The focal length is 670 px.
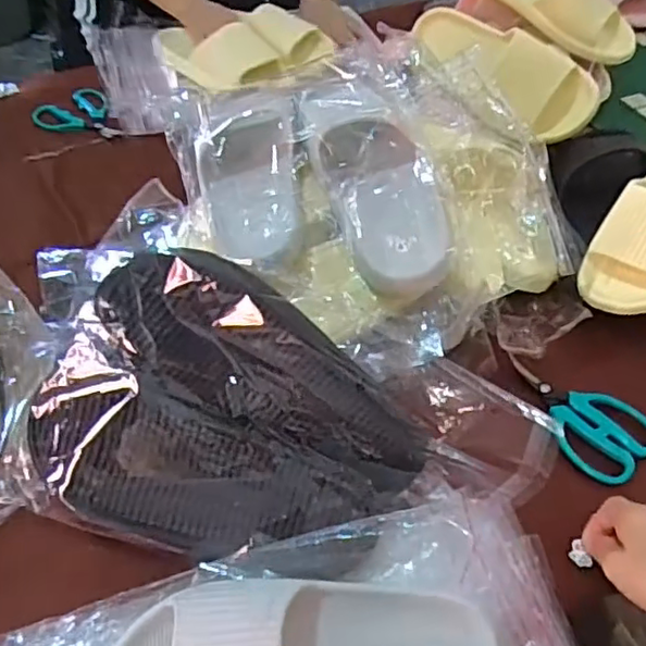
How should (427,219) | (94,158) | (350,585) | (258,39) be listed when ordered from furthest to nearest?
(258,39), (94,158), (427,219), (350,585)

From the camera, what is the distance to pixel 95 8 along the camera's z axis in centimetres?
126.9

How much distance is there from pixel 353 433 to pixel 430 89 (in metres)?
0.390

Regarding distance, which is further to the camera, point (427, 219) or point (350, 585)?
point (427, 219)

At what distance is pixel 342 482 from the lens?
0.512 meters

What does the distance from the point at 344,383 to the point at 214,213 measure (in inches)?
8.70

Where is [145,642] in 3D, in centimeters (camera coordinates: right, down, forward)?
(-12.2, 21.9, 45.8)

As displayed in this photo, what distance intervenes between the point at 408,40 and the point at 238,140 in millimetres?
246

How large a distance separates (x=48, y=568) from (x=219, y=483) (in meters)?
0.159

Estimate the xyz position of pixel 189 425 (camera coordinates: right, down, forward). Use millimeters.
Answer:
(-104, 80, 519)

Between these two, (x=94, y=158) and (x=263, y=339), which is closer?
(x=263, y=339)

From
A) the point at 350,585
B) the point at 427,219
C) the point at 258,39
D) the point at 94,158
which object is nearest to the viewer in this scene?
the point at 350,585

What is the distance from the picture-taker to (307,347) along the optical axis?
51.7 cm

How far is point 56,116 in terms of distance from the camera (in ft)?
3.296

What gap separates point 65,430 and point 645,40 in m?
1.109

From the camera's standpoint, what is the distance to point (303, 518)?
0.509 meters

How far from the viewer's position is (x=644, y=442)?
1.947 ft

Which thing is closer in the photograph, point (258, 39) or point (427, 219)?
point (427, 219)

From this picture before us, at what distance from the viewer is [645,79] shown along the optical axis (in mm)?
1086

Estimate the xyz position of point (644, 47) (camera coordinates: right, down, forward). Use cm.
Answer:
(54.4, -46.7, 112.9)

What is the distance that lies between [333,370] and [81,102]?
0.741 meters

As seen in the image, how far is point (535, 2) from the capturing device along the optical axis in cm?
89.9

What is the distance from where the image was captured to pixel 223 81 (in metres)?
1.071
